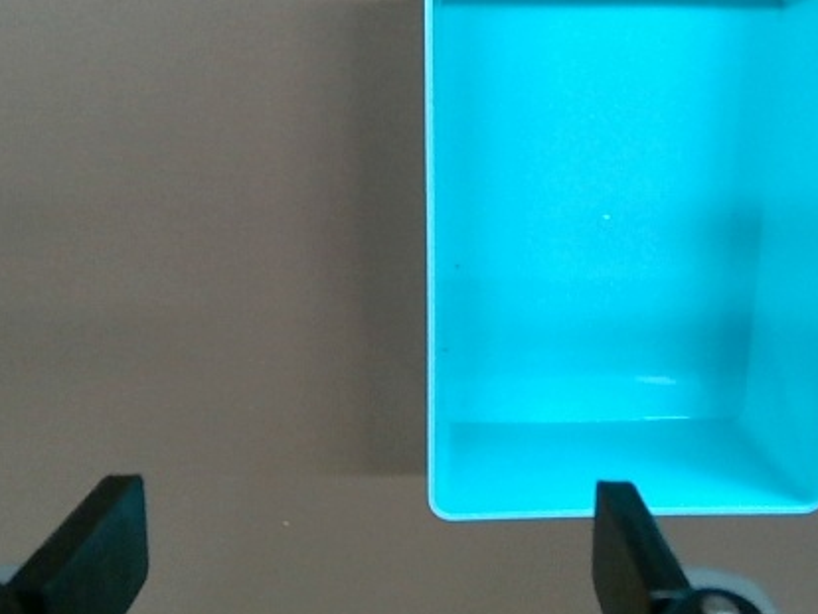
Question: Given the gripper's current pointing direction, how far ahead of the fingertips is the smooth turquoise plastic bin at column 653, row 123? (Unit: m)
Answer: Roughly 0.344 m

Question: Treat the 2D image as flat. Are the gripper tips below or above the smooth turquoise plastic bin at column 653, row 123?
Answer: Below

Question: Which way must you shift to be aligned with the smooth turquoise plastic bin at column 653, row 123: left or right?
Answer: Right

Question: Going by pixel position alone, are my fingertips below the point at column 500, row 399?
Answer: Yes

